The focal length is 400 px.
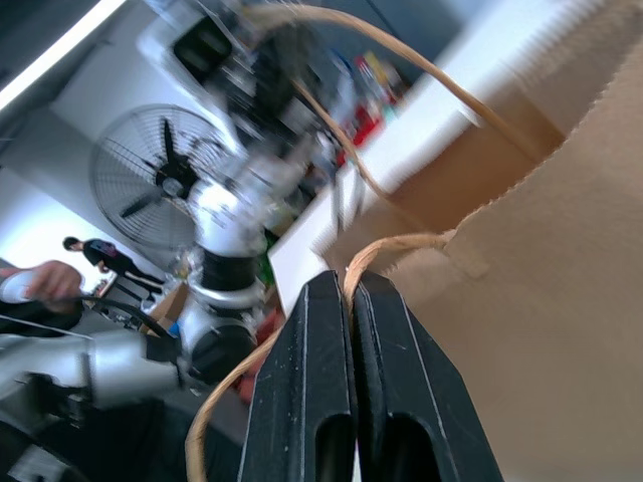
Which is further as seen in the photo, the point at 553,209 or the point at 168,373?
the point at 168,373

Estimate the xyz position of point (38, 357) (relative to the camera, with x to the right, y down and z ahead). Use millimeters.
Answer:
(-221, 94, 312)

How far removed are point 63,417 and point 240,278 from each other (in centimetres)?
18.1

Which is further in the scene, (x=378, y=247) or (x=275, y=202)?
(x=275, y=202)

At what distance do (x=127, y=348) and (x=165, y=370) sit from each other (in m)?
0.04

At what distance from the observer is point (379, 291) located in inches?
3.08

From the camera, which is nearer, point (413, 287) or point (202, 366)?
point (413, 287)

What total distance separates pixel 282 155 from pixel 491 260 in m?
0.20

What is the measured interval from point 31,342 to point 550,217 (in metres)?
0.38

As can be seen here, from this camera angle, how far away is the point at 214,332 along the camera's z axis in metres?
0.34

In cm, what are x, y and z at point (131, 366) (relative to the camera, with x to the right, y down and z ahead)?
(-15.6, 10.6, 33.1)

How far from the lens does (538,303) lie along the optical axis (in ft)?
0.34

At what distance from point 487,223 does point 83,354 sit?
34.0cm

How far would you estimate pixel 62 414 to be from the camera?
0.32 metres

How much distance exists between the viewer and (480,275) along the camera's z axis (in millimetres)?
105

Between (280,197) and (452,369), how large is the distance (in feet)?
0.88

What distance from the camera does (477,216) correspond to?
10.2 cm

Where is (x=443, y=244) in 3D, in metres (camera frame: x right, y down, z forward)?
(0.033, 0.001, 0.103)

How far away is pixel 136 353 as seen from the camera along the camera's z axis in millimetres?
337

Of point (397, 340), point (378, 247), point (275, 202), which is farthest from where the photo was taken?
point (275, 202)

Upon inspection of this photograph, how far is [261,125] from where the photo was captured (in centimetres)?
25.1

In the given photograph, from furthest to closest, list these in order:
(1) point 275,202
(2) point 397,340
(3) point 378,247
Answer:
1. (1) point 275,202
2. (3) point 378,247
3. (2) point 397,340

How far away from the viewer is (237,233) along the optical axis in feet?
1.04
